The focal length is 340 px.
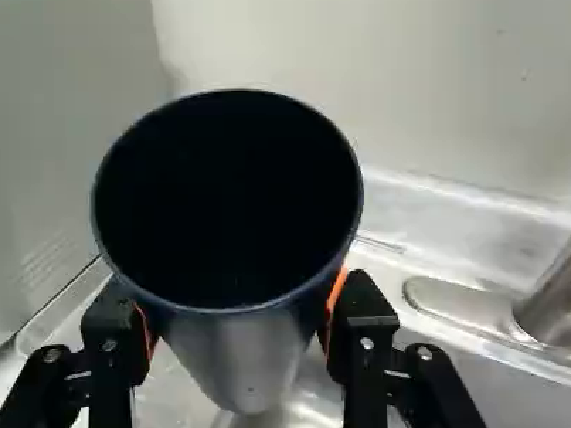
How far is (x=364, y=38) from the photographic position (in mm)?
382

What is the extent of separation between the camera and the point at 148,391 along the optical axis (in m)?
0.31

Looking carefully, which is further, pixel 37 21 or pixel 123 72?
pixel 123 72

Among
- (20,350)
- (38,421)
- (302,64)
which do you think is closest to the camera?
(38,421)

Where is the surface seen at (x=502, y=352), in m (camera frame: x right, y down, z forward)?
(0.216, 0.139, 0.384)

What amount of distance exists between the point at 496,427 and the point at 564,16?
43.2cm

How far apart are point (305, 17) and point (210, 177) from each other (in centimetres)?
32.3

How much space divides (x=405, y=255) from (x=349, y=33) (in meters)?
0.29

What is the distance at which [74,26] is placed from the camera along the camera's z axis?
0.28 metres

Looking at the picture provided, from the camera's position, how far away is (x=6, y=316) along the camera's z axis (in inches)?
11.85

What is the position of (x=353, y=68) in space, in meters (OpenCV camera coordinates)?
(0.078, -0.171, 0.405)

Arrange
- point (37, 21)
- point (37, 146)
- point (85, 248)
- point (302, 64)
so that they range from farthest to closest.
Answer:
point (302, 64)
point (85, 248)
point (37, 146)
point (37, 21)

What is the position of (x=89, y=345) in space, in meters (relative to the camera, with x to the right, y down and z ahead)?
(-0.069, 0.046, 0.112)

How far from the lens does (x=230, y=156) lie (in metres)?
0.14

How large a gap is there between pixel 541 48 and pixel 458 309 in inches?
10.83

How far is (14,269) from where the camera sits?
0.29 meters

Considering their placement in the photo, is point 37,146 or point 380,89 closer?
point 37,146

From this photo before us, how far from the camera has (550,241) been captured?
0.43 meters

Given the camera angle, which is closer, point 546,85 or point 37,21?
point 37,21

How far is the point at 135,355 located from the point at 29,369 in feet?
0.12

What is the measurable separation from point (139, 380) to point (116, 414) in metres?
0.04

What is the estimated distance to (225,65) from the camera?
453mm

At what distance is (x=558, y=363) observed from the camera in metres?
0.38
